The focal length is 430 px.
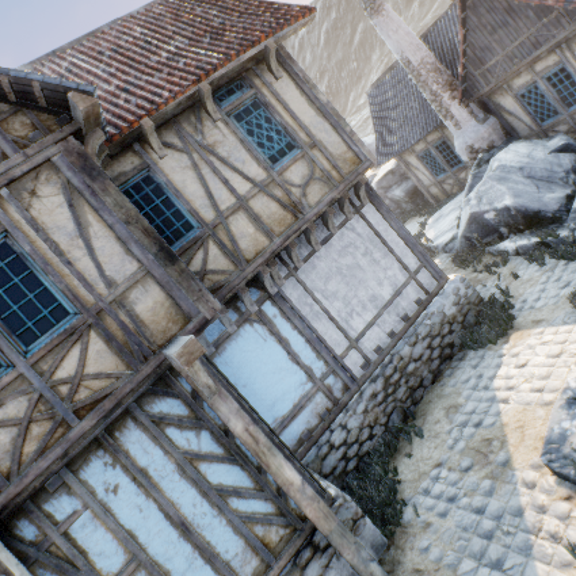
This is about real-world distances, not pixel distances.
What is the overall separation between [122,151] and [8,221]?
90.8 inches

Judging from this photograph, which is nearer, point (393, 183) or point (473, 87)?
point (473, 87)

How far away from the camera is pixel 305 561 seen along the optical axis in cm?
610

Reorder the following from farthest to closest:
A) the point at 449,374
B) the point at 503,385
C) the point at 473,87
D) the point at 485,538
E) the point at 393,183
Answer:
the point at 393,183 → the point at 473,87 → the point at 449,374 → the point at 503,385 → the point at 485,538

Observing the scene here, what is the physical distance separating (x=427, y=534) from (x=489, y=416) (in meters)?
1.96

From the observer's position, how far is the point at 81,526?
5293 mm

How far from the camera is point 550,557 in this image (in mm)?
4847

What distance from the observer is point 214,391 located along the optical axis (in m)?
5.38

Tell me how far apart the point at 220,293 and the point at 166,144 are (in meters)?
2.65

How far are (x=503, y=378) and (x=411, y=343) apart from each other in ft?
5.73

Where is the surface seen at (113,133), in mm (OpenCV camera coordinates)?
(-2636, -2351, 6264)

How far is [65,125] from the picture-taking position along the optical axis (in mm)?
5398

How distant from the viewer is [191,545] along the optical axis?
18.6ft

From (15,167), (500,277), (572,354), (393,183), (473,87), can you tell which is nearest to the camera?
(15,167)

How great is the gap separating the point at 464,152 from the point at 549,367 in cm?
1000

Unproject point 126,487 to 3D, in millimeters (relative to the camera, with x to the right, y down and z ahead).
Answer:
(-1926, 2325, 5487)

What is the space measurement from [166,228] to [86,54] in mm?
4528

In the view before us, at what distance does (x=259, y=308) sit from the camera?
7902 millimetres

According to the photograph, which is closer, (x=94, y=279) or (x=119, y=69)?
(x=94, y=279)

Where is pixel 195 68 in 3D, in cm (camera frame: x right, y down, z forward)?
(-162, -387, 717)

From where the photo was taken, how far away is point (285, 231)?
760cm

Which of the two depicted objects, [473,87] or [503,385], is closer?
[503,385]

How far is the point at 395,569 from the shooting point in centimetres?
612
